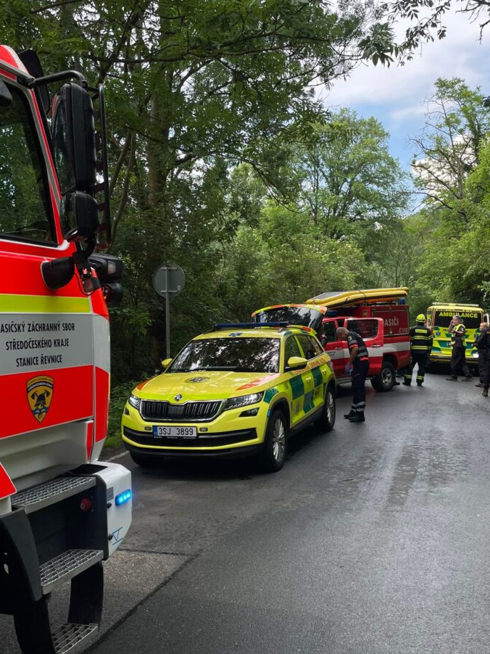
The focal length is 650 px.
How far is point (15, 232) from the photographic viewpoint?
2.73 metres

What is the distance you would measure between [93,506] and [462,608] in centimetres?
246

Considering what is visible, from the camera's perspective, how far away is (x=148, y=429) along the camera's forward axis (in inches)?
295

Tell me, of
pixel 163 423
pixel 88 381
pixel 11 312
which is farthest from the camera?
pixel 163 423

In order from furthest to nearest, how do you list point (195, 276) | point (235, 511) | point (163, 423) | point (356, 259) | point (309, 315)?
point (356, 259), point (195, 276), point (309, 315), point (163, 423), point (235, 511)

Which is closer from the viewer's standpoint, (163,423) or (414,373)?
(163,423)

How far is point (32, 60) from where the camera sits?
3248 mm

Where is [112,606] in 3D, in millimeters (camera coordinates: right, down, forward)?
(-831, 1756, 4084)

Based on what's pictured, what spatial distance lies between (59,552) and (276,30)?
7637 mm

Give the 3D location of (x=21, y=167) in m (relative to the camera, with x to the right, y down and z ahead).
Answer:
(-0.98, -0.70, 2.89)

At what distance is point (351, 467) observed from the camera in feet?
26.2

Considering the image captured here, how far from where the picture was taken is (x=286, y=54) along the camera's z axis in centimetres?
1016

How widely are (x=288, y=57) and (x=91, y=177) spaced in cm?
857

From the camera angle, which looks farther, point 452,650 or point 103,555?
point 452,650

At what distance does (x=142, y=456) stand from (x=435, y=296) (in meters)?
35.7

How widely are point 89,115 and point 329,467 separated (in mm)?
6135

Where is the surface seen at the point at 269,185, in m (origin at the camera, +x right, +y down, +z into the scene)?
(0.69, -3.98, 18.47)

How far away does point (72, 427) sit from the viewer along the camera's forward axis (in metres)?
3.06

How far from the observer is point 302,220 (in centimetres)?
4160

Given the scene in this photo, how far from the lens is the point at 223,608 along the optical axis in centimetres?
403

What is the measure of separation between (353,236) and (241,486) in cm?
4132

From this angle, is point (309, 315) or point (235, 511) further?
point (309, 315)

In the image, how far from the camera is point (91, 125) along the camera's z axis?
2.68m
